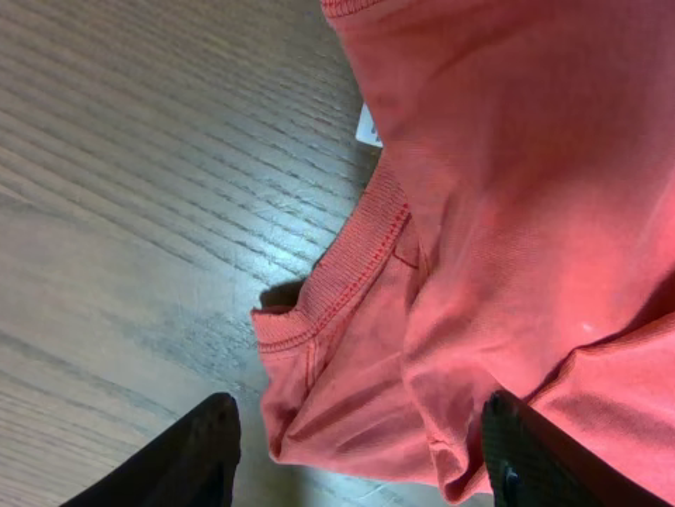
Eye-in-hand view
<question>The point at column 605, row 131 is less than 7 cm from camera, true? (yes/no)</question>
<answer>no</answer>
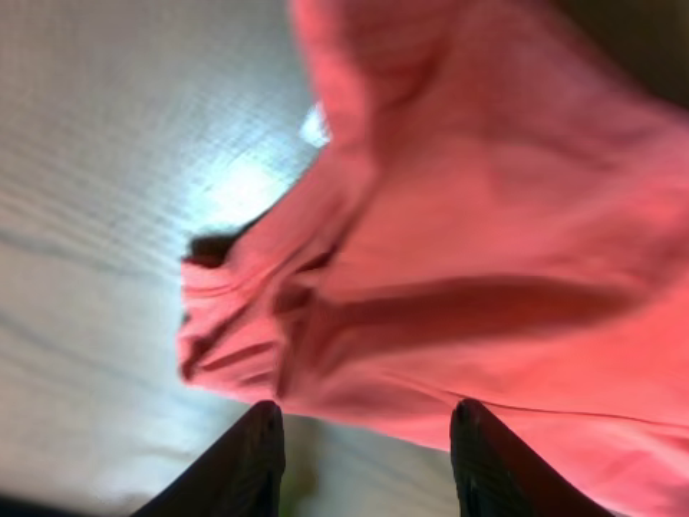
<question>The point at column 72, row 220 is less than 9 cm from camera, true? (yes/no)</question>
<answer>no</answer>
